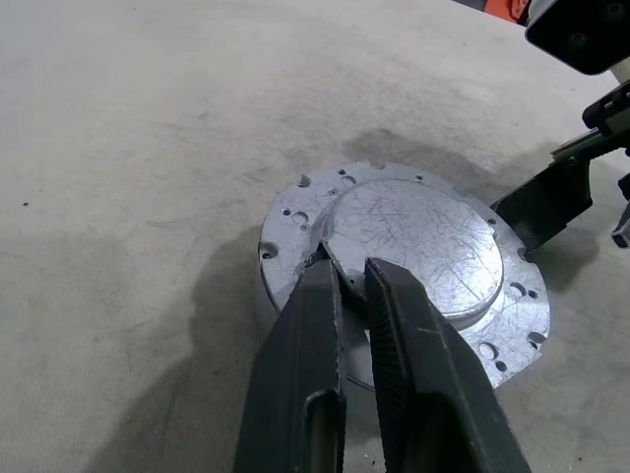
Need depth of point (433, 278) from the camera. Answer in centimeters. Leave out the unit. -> 11.3
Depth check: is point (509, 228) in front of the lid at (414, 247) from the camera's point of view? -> No
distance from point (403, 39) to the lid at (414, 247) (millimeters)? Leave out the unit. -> 274
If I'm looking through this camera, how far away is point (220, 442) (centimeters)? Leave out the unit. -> 10.7
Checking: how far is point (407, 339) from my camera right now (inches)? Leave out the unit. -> 2.6
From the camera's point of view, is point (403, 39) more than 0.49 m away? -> No
